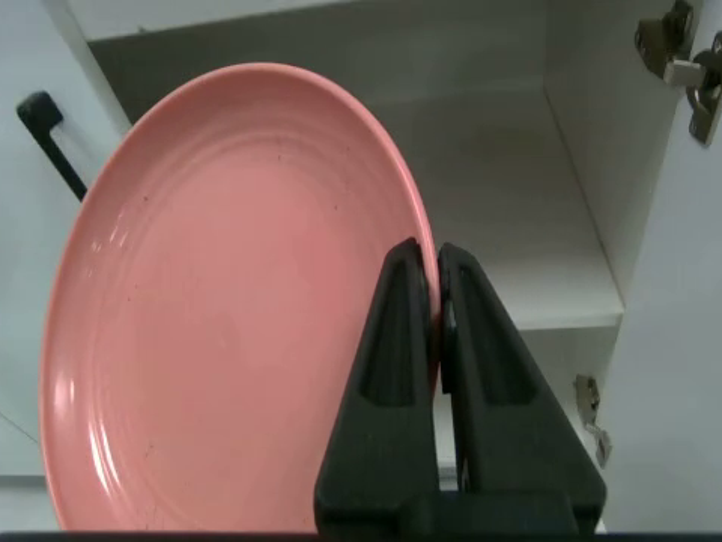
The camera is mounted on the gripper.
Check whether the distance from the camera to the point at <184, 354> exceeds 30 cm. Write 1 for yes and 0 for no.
0
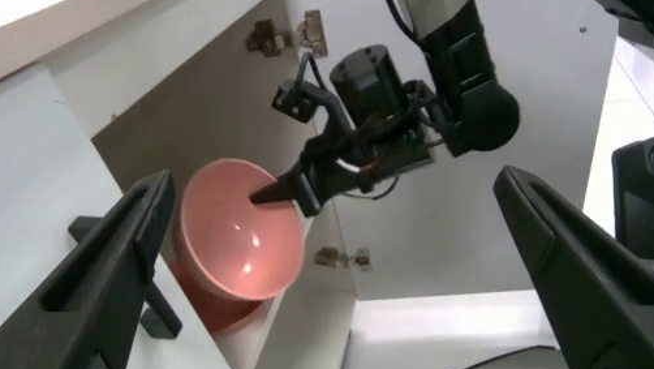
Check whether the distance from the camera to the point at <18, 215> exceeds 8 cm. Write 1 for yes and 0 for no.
1
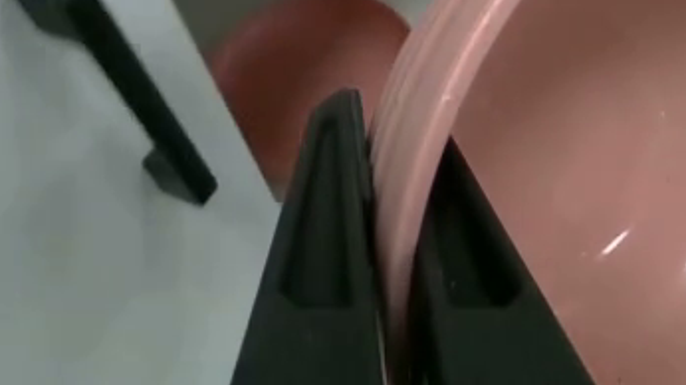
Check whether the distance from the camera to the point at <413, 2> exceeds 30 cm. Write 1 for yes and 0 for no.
1
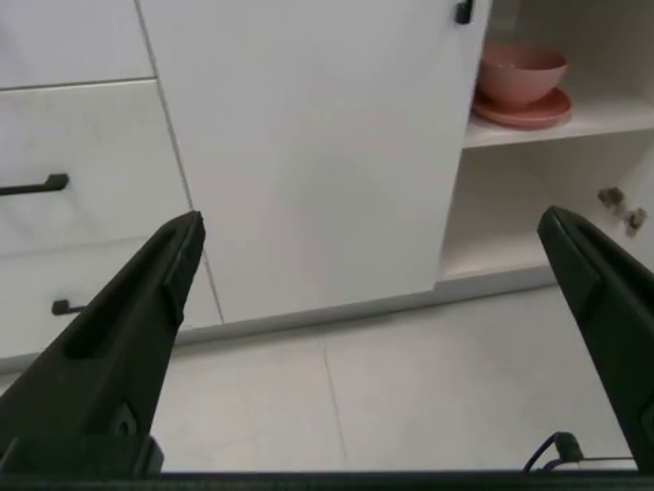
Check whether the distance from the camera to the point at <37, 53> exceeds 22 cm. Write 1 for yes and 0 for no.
1
